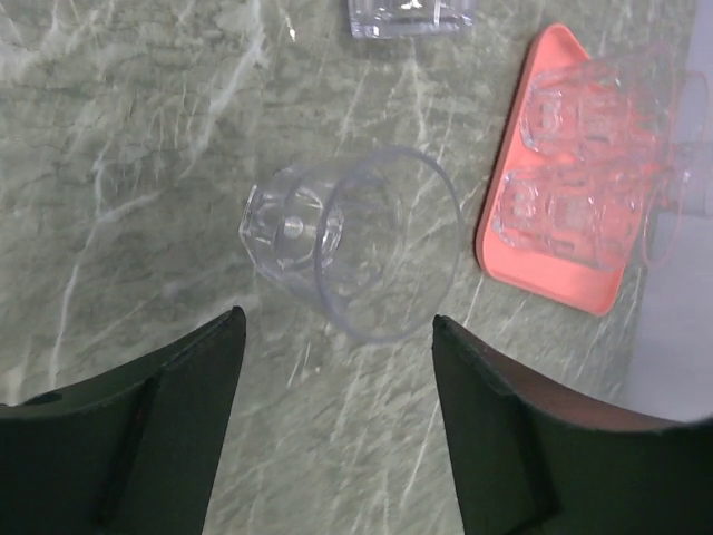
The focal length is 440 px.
<question>Estimate how far the spot at (425, 512) lies from the spot at (655, 392) in the physical scene.</question>
<answer>Roughly 507mm.</answer>
<question>Estimate how far the spot at (364, 224) lies from the spot at (560, 338) in the physical scene.</question>
<answer>Roughly 335mm.</answer>
<question>Estimate how far the spot at (177, 175) lies from the spot at (394, 283) in the physical scene.</question>
<answer>Roughly 165mm.</answer>
<question>How much distance separates the camera from the spot at (425, 512)?</question>
<answer>Roughly 397mm.</answer>
